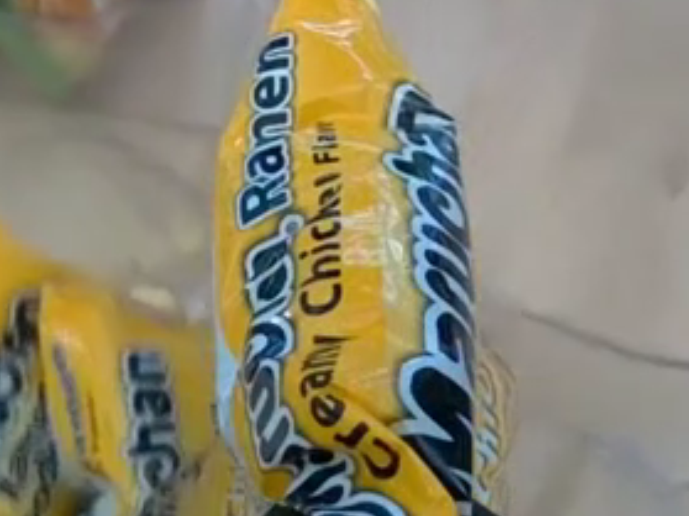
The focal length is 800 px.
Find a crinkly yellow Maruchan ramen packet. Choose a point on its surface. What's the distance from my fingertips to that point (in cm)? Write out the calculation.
Where the fingertips would meet: at (365, 506), depth ≈ 11.0 cm
Crinkly yellow Maruchan ramen packet: at (346, 304), depth ≈ 10.0 cm
Forward = object depth − fingertip depth = 10.0 − 11.0 = -1.0 cm
Right of the fingertips ≈ -0.3 cm
Down from the fingertips ≈ -2.7 cm
Distance = √(forward² + right² + down²) = √((-1.0)² + (-0.3)² + (-2.7)²) = 2.9 cm
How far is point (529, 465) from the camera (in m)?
0.298
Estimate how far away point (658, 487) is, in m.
0.291
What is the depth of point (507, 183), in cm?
32.2
